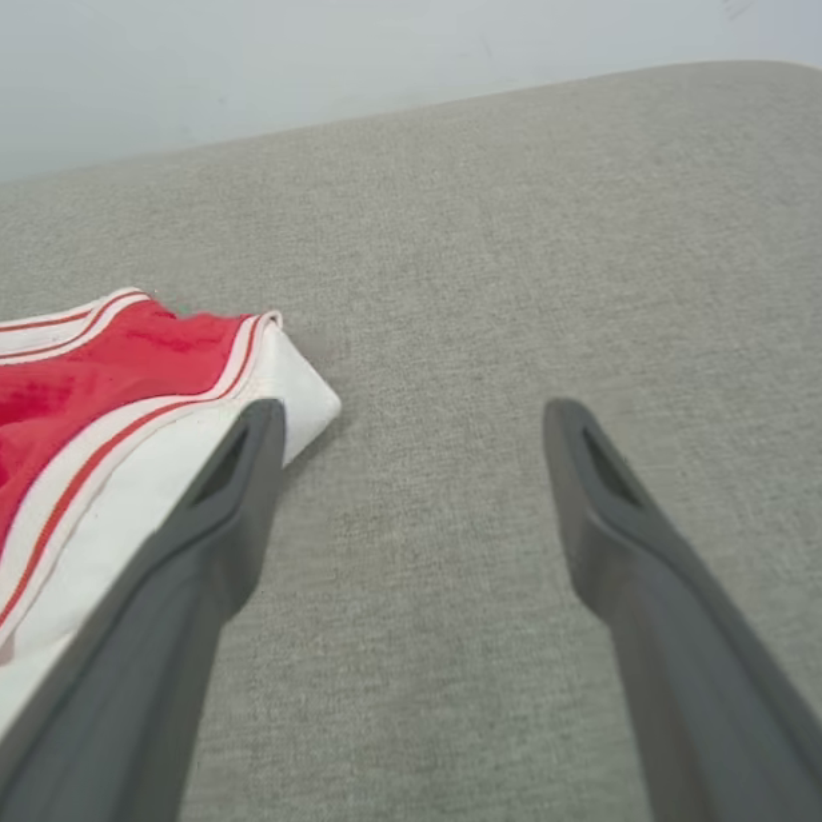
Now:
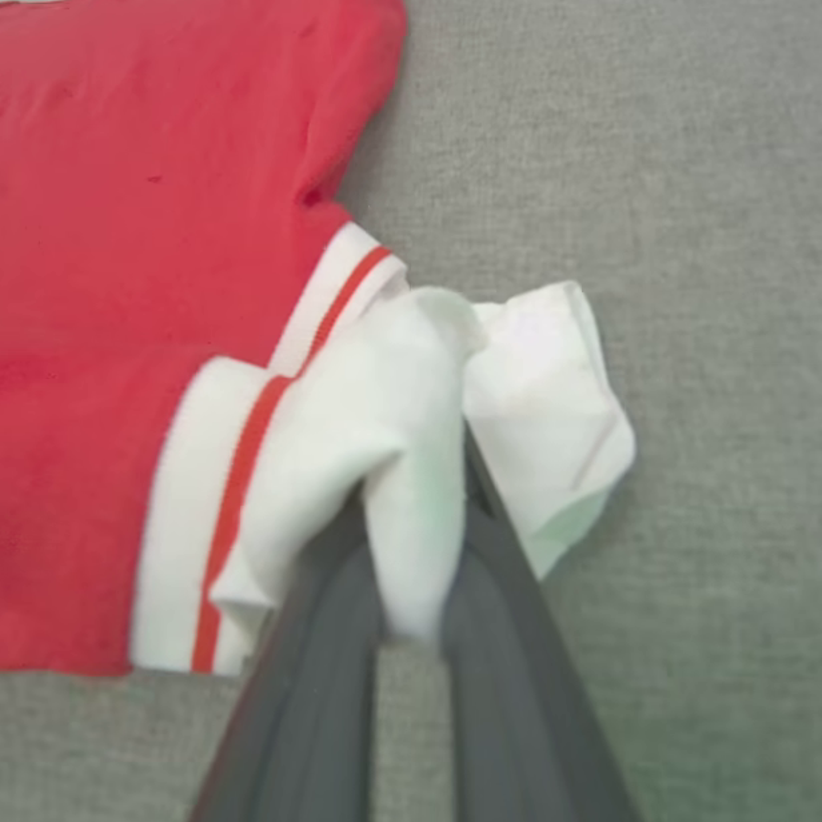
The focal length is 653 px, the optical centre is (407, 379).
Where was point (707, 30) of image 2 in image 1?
[398, 206]
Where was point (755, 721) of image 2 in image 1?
[409, 602]
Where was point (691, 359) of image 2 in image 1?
[376, 410]
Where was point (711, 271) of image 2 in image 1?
[390, 357]
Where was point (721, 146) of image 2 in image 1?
[400, 280]
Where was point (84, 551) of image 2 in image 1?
out of view
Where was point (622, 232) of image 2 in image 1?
[338, 340]
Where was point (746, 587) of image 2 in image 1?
[404, 531]
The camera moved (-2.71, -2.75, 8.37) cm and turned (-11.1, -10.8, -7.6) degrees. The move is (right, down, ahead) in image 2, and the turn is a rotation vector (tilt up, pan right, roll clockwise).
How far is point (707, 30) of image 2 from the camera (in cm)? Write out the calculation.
Match in image 1: (398, 206)
Lens distortion: small
With the camera's turn undone = (398, 206) rotated by (11.1, 10.8, 7.6) degrees = (561, 65)
Parallax in x = 561 − 707 = -146 px
Pixels from centre = 561 − 407 = 154 px
Depth = (focal length × move right − pixels from centre × move ahead) / parallax = (653 × (-2.71) − 154 × 8.37) / (-146) = (-1769.63 − 1288.98) / (-146) = -3058.61 / (-146) = 20.9 cm
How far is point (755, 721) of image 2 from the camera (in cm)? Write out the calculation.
Match in image 1: (409, 602)
Lens distortion: small
With the camera's turn undone = (409, 602) rotated by (11.1, 10.8, 7.6) degrees = (510, 477)
Parallax in x = 510 − 755 = -245 px
Pixels from centre = 510 − 407 = 103 px
Depth = (focal length × move right − pixels from centre × move ahead) / parallax = (653 × (-2.71) − 103 × 8.37) / (-245) = (-1769.63 − 862.11) / (-245) = -2631.74 / (-245) = 10.7 cm
